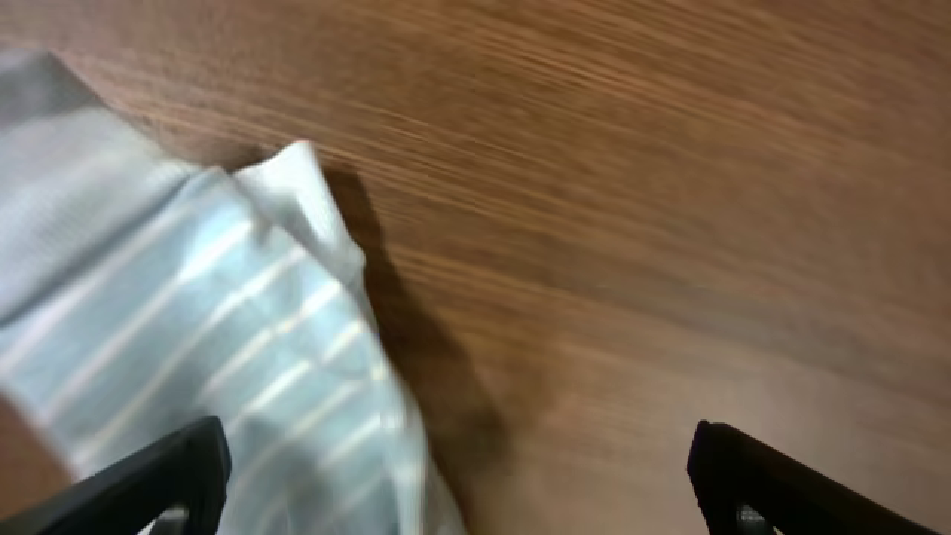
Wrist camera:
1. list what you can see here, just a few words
striped cloth, wooden surface, black gripper fingers
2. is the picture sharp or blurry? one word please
blurry
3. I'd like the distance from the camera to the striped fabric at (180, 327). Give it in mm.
108 mm.
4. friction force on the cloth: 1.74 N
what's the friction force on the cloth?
the friction force on the cloth is 1.74 N.
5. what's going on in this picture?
a light blue and white striped cloth lies folded on a brown wood-grain surface, with two black gripper fingers at the bottom of the view.
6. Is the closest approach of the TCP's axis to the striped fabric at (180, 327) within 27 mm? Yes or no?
No.
